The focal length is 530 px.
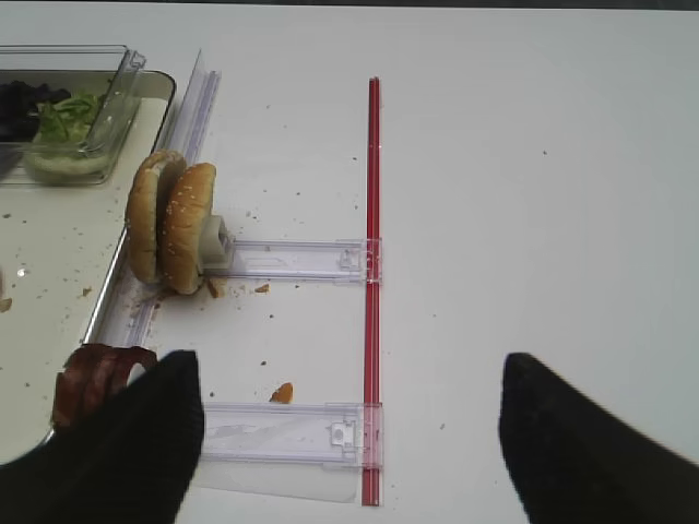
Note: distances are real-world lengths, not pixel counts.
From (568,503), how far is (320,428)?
0.264 metres

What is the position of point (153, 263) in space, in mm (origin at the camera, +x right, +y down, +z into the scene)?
(-129, 12, 346)

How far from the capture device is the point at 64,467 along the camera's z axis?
7.4cm

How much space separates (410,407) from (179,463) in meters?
0.256

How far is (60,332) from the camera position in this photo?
0.372 metres

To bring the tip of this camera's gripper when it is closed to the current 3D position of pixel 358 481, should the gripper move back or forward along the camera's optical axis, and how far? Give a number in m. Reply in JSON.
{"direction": "forward", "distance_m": 0.197}

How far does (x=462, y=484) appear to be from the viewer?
0.316 m

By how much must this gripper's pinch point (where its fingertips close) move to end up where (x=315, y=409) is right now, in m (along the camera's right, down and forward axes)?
(-0.024, 0.072, 0.222)

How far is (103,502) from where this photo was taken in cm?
7.6

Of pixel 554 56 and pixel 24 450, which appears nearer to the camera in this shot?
pixel 24 450

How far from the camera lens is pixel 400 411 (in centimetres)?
34.2

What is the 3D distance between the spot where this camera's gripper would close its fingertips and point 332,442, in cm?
22.8

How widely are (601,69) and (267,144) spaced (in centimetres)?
35.6

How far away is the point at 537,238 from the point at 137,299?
1.017 ft

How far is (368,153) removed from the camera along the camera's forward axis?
0.485m

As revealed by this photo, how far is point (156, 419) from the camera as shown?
0.095m

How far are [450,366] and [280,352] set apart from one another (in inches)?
4.58

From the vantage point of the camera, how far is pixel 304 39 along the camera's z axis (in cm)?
59.1

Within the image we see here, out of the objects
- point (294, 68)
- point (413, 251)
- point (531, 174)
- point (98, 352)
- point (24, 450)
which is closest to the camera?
point (98, 352)

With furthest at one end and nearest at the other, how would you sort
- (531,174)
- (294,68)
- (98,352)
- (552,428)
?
(294,68)
(531,174)
(98,352)
(552,428)

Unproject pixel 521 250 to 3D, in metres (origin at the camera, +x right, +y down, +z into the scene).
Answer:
(0.132, 0.004, 0.418)

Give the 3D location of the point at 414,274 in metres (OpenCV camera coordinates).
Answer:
(0.047, 0.022, 0.405)

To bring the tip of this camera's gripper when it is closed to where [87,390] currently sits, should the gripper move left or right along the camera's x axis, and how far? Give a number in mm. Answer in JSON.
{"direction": "left", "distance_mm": 140}

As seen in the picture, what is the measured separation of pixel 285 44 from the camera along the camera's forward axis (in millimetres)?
585

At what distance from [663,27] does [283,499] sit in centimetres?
62.7

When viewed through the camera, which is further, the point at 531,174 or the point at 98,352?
the point at 531,174

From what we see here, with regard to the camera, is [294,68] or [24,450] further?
[294,68]
